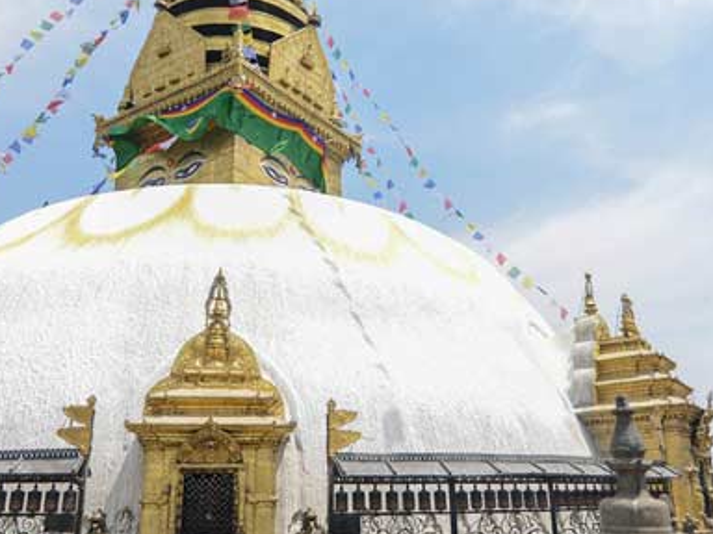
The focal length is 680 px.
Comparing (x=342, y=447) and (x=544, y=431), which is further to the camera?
(x=544, y=431)

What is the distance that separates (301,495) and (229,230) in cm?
478

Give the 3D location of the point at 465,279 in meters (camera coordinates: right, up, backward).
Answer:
(1.99, -0.21, -12.78)

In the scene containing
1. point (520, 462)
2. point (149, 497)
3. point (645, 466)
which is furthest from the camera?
point (520, 462)

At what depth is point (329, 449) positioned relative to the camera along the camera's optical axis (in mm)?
7429

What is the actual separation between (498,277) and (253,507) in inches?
331

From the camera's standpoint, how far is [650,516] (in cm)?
409

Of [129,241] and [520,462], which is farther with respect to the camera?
[129,241]

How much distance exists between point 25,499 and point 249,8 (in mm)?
16077

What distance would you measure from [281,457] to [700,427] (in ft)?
26.7

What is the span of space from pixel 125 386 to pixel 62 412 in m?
0.82

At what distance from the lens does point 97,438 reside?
8194 mm

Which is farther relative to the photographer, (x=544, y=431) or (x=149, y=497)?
(x=544, y=431)

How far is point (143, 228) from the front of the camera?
11304mm

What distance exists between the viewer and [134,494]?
789 centimetres

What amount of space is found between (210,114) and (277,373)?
32.0 feet

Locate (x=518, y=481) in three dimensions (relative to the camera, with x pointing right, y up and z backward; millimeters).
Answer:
(1860, -2468, -8050)

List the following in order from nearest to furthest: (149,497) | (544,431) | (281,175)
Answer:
(149,497) < (544,431) < (281,175)

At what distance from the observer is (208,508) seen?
7.22 m

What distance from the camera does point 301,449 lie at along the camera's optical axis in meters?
8.42

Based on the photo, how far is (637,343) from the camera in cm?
1192

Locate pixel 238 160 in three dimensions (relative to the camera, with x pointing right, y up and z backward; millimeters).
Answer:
(-2900, 2616, -16436)

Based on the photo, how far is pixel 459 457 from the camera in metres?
7.96
